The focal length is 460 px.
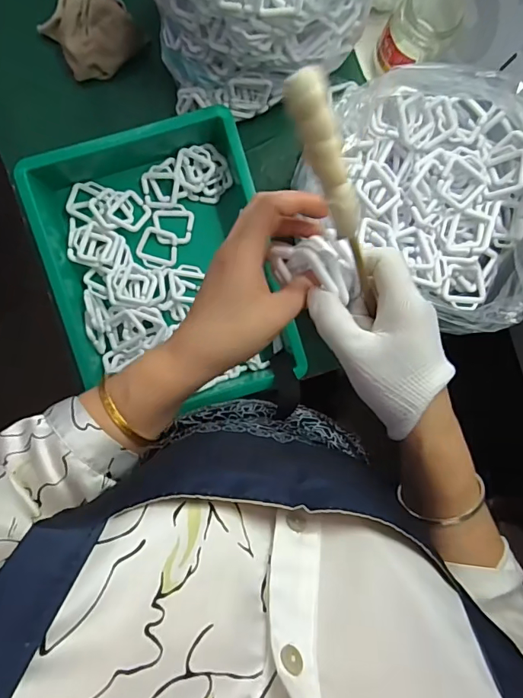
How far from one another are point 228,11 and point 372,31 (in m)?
0.27

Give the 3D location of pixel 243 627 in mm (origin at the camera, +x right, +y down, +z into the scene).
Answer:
(-8, 125, 209)

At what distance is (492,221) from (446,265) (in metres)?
0.07

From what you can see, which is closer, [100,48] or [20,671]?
[20,671]

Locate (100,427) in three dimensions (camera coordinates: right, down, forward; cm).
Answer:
(-11.4, 5.5, 32.8)

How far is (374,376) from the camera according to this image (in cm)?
30.4

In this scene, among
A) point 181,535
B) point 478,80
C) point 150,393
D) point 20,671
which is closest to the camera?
point 20,671

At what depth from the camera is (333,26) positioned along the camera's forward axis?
0.49 meters

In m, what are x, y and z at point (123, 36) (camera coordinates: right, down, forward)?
(-0.180, -0.408, 0.595)

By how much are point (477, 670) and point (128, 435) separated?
0.25 metres

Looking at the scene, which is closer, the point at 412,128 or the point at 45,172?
the point at 412,128

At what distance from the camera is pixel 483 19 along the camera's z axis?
1.714 ft

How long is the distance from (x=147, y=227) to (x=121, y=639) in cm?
51.7

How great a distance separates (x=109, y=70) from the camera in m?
0.61

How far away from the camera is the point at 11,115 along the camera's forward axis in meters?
0.63

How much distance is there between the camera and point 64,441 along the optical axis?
0.33 metres

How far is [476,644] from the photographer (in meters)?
0.24

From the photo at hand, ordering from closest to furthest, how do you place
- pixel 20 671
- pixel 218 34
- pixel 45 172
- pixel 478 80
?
pixel 20 671
pixel 478 80
pixel 218 34
pixel 45 172

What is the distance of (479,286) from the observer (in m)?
0.53

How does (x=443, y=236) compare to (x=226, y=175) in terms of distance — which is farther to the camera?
(x=226, y=175)

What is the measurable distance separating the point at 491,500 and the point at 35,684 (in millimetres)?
1349

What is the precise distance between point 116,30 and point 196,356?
519mm

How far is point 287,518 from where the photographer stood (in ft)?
0.86
